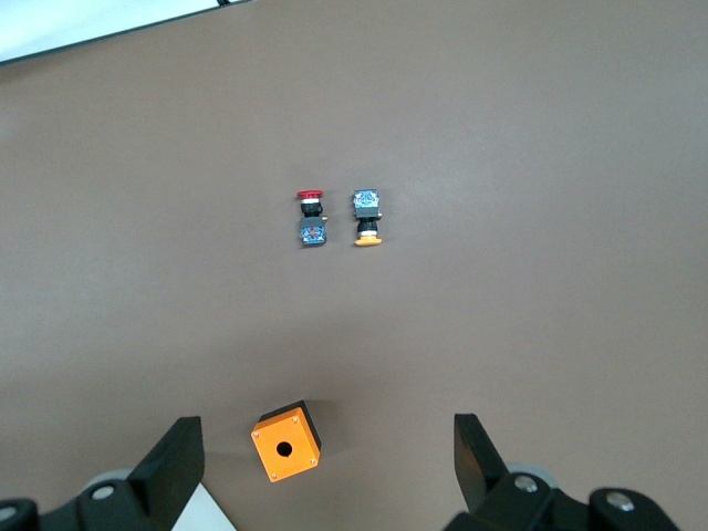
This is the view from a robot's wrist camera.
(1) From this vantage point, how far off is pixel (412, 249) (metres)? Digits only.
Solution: 0.641
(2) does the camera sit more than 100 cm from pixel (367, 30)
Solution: No
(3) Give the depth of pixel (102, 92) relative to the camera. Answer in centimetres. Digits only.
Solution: 63.6
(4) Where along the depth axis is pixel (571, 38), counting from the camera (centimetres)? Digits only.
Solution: 62.2
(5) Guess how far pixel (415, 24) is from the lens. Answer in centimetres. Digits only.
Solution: 62.4
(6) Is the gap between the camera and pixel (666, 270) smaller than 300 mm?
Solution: No
